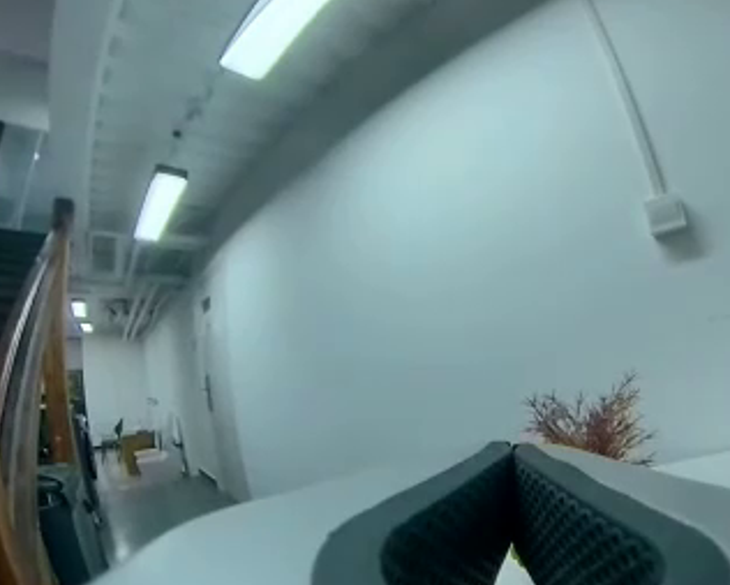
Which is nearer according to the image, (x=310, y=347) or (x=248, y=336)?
(x=310, y=347)

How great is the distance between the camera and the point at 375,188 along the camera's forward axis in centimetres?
146.9

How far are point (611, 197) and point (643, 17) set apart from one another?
56.7cm

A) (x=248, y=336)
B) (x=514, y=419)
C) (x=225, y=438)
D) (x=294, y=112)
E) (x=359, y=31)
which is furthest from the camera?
(x=225, y=438)

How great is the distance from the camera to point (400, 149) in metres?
1.353

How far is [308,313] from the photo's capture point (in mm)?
1876

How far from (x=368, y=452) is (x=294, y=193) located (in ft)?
4.694

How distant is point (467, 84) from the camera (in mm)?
1095

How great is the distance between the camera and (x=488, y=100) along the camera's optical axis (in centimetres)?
101.8

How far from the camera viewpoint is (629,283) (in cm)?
66.5

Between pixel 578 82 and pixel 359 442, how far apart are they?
1.607 metres

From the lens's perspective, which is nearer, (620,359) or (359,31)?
(620,359)

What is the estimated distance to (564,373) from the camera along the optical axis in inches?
31.62

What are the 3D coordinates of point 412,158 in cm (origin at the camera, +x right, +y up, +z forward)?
(15.9, 51.3, 129.9)

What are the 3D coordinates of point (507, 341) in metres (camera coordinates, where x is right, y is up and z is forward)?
(0.399, -0.146, 0.950)

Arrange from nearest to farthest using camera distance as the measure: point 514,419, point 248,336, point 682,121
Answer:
point 682,121
point 514,419
point 248,336

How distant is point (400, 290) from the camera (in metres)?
1.319

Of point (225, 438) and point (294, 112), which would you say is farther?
point (225, 438)

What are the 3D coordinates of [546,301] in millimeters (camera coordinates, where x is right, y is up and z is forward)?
(477, -30, 851)

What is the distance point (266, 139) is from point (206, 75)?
68.8 centimetres

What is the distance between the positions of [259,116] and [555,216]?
1.961 metres

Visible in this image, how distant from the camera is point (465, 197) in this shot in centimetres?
108.6

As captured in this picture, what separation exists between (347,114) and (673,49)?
57.59 inches
